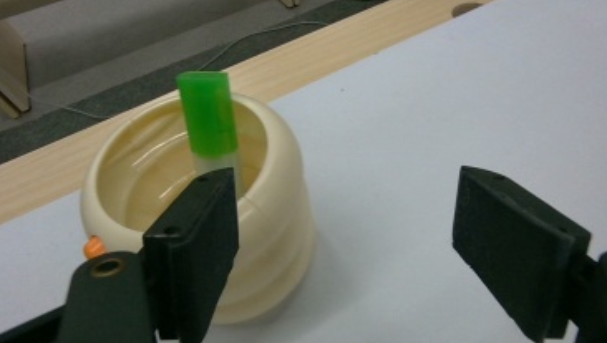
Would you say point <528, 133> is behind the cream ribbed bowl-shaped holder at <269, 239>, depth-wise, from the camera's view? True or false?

True.

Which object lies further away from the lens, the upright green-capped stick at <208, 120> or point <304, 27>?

Between the upright green-capped stick at <208, 120> and point <304, 27>, the more distant from the lens is point <304, 27>.

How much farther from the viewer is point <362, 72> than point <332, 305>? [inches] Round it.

The extra depth of point <362, 72> over point <332, 305> is 5 inches.

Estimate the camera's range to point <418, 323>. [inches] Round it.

Point <418, 323> appears at a camera distance of 8 inches.

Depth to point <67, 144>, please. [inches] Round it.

The z-distance from the camera to point <67, 144> is 14 inches.

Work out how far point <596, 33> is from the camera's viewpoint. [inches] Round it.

The depth of point <596, 33> is 13 inches.

